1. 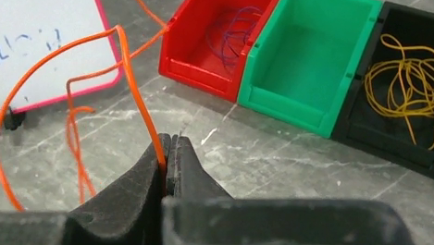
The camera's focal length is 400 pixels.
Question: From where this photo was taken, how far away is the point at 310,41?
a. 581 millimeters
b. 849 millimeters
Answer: a

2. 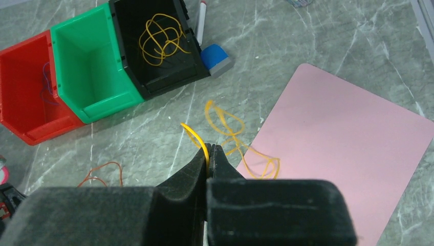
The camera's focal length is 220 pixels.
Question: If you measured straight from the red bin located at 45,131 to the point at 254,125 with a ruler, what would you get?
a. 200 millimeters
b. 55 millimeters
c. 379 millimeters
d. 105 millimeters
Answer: c

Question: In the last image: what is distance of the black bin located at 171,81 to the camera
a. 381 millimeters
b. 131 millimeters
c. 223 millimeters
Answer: a

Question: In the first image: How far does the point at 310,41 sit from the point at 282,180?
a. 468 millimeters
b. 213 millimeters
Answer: b

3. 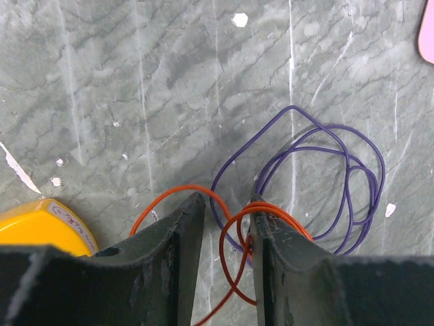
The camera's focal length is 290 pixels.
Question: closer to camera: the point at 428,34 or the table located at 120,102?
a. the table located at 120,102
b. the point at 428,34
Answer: a

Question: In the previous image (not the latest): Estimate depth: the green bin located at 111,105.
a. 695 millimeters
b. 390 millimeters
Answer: b

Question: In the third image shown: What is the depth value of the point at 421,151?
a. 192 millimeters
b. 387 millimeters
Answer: a

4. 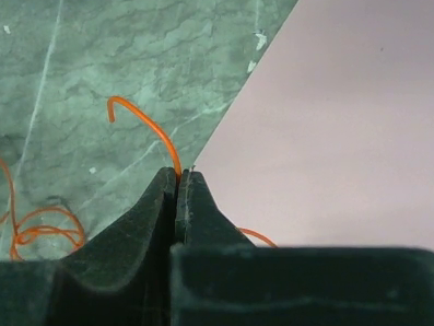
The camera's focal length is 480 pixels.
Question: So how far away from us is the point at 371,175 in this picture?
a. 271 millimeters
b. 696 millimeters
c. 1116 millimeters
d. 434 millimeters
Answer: a

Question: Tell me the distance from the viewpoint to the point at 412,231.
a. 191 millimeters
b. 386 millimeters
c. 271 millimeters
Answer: c

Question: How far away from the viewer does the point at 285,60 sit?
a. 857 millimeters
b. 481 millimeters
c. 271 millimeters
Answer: c

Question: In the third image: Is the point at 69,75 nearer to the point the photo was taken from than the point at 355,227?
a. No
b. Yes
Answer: b

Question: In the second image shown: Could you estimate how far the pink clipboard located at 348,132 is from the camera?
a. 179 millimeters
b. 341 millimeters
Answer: b

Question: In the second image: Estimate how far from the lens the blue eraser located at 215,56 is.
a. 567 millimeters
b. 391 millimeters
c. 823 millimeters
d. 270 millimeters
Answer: b

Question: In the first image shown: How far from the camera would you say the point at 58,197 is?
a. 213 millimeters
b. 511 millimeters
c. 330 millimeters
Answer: b

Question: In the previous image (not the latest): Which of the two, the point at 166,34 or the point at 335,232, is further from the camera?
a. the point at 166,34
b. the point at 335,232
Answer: b

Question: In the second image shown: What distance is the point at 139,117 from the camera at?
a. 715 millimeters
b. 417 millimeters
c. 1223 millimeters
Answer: b

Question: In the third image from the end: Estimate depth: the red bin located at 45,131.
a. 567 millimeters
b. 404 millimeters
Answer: b

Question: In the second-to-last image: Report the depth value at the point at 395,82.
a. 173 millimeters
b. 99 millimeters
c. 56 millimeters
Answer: a

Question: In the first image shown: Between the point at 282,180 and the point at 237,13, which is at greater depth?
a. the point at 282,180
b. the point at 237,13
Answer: b

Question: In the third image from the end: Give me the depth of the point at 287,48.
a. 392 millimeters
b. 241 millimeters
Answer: a

